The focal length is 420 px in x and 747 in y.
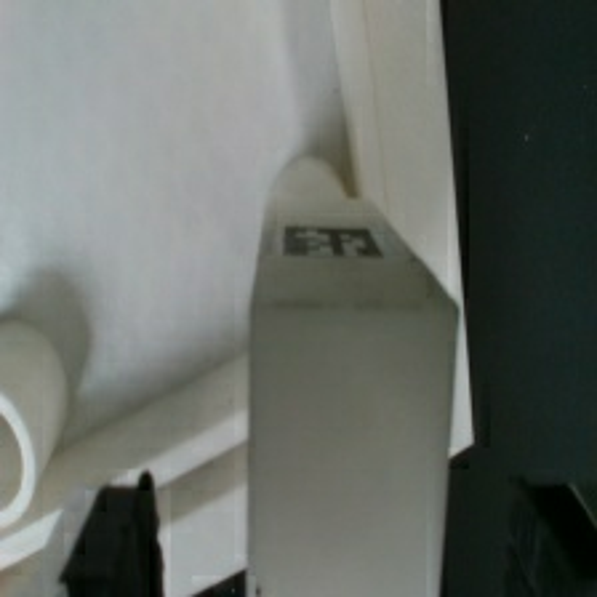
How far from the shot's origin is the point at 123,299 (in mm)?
159

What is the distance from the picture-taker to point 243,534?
15.6cm

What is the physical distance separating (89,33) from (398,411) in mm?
126

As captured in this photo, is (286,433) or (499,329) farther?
(499,329)

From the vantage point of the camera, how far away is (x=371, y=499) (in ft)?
0.221

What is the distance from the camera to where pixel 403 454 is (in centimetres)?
6.6

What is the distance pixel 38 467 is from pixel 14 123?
0.217ft

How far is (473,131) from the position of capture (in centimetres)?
15.9

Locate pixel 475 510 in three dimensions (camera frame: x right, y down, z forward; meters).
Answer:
(0.082, 0.058, 0.200)

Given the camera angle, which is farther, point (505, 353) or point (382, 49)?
point (505, 353)

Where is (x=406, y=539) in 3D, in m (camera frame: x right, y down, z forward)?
(0.017, 0.023, 0.069)

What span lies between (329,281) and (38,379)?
0.422 ft

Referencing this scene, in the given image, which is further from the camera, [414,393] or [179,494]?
[179,494]

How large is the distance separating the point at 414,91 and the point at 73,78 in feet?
0.364

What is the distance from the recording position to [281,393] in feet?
0.205

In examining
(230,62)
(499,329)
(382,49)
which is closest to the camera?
(382,49)

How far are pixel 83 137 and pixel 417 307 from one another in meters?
0.128

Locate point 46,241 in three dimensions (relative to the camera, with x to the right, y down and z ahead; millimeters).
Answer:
(-92, -11, 152)

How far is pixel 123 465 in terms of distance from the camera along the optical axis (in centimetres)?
15.0

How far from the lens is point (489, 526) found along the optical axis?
203 millimetres

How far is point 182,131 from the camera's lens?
14.7 centimetres

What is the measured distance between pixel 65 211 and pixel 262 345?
0.121 m

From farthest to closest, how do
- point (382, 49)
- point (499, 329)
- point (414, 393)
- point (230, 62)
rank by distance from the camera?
point (499, 329), point (230, 62), point (382, 49), point (414, 393)
